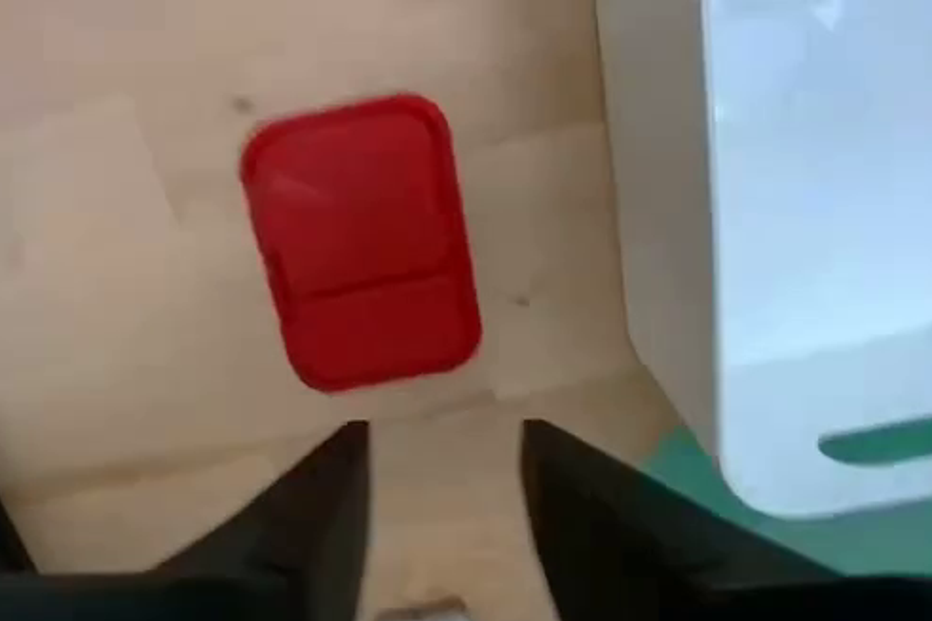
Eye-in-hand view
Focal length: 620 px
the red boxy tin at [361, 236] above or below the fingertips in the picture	Above.
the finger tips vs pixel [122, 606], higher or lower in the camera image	Higher.
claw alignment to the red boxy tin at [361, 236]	Left 1.5 cm; up 3.1 cm.
